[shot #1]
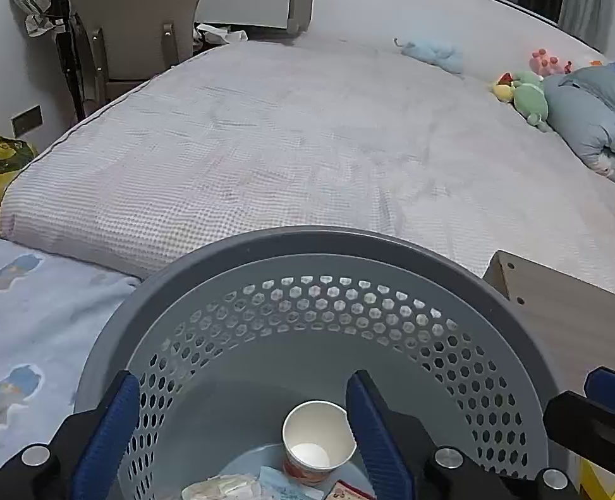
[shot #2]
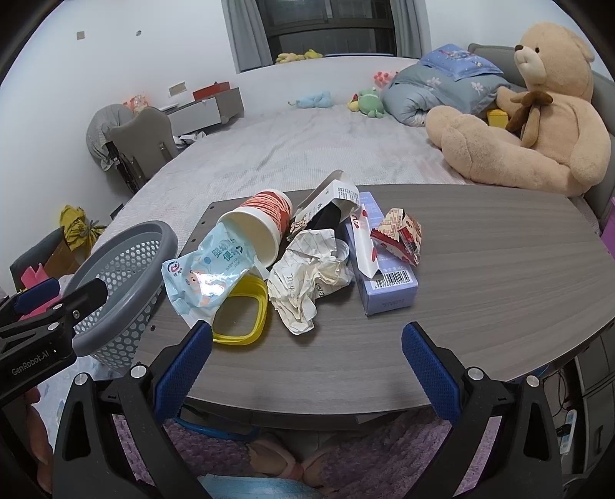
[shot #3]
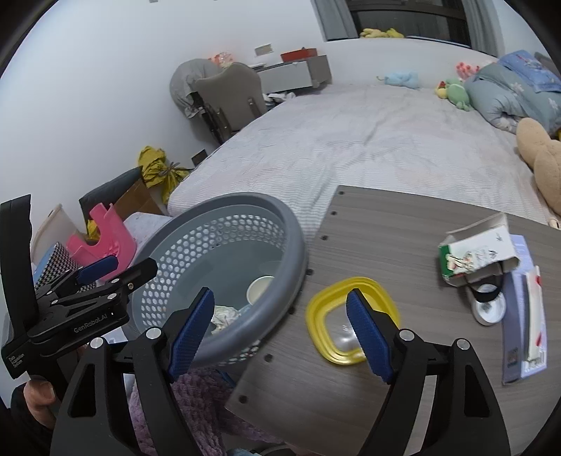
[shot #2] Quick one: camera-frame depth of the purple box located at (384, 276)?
0.183 m
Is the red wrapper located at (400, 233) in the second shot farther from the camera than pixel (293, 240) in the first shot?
nope
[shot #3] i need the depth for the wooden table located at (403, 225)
0.223 m
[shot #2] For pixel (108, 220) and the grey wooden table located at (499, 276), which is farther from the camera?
pixel (108, 220)
